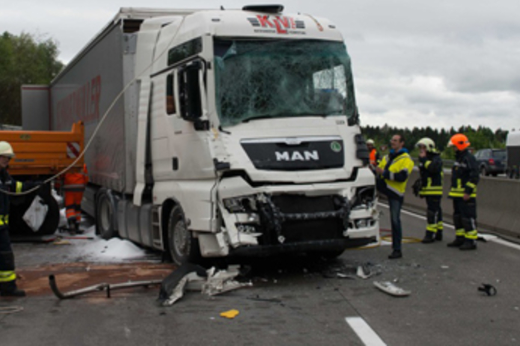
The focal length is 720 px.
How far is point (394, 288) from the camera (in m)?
7.328
